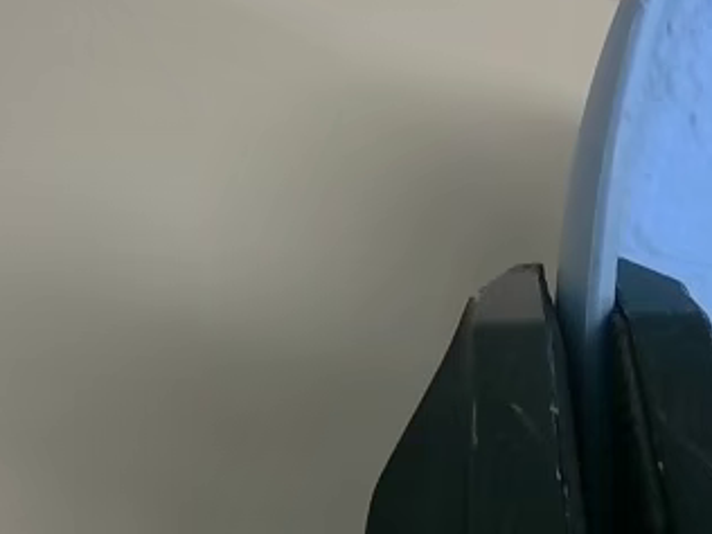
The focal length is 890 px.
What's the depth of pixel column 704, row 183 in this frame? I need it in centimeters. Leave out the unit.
11.4
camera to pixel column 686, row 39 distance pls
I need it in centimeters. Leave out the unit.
11.4
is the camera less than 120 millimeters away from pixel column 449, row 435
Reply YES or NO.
YES
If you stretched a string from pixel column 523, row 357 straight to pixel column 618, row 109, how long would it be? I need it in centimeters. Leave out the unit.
2.7
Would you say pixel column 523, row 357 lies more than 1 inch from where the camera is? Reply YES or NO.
YES
